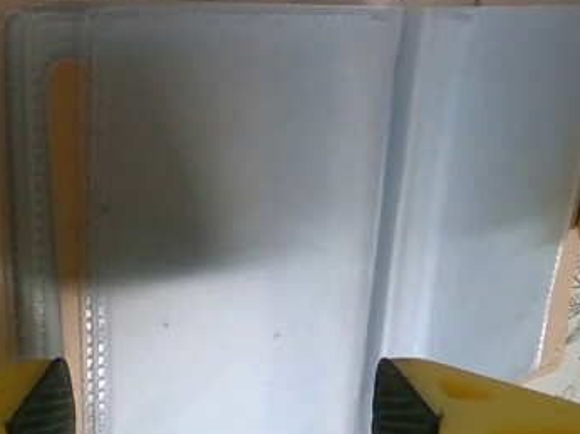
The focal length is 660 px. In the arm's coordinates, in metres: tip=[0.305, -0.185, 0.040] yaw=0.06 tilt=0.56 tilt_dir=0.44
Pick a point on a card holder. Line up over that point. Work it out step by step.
Card holder: at (252, 186)
Where the gripper would land: (167, 331)
Error right in the image ~ 0.015 m
Error up in the image ~ 0.023 m
Image right, in the arm's axes = (cos(yaw), sin(yaw)) = (cos(0.06), sin(0.06)) = (0.998, 0.060)
Image up, in the arm's axes = (-sin(yaw), cos(yaw)) = (-0.060, 0.998)
Move = error right * image right + error up * image up = 0.015 * (0.998, 0.060) + 0.023 * (-0.060, 0.998) = (0.014, 0.024) m
Goal = tip + move = (0.305, -0.185) + (0.014, 0.024) = (0.319, -0.161) m
Distance to move = sqrt(0.014**2 + 0.024**2) = 0.028 m
Lined up to begin with (within 0.02 m)? 0.028 >= 0.02, so no
